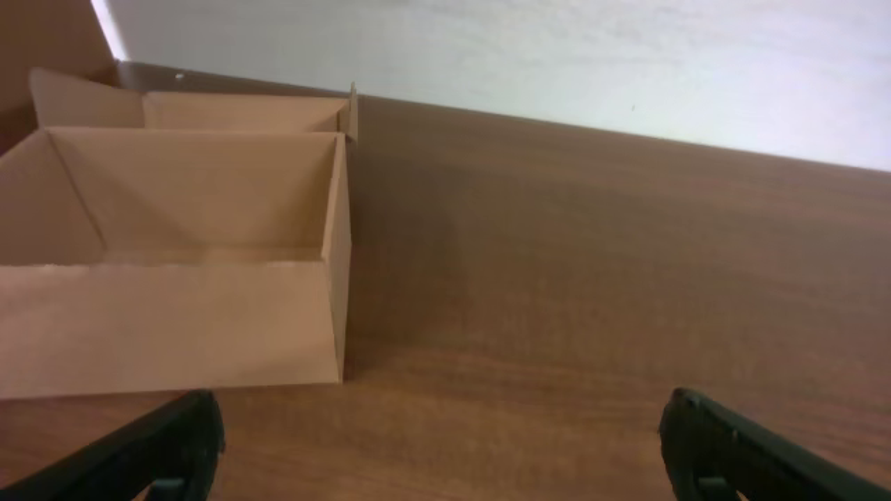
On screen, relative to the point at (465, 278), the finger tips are lower.
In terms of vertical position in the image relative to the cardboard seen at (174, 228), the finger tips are further down.
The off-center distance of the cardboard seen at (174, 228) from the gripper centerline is 8.2in left.
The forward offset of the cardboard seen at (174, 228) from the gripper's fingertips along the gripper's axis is 9.6in.
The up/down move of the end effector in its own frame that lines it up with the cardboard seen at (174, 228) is 2.5in down.
